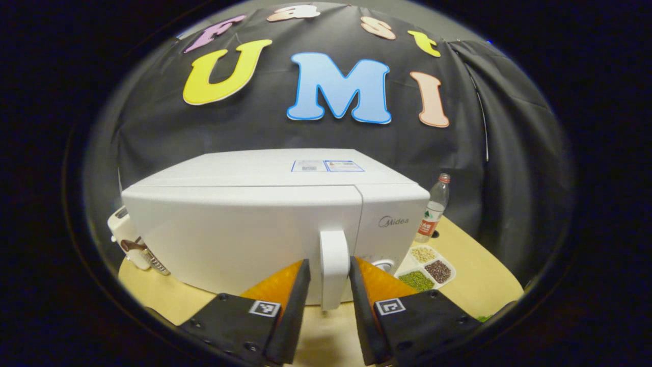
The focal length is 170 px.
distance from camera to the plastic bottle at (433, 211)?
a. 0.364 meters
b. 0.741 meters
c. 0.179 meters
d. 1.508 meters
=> a. 0.364 meters
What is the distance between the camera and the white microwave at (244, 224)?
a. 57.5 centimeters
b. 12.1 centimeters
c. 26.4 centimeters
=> b. 12.1 centimeters
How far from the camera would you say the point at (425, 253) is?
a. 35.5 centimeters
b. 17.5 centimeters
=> a. 35.5 centimeters
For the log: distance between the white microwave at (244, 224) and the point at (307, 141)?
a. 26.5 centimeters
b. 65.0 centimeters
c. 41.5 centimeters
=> c. 41.5 centimeters
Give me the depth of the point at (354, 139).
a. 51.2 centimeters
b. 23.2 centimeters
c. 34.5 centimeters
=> a. 51.2 centimeters
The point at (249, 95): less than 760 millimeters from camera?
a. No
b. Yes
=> b. Yes
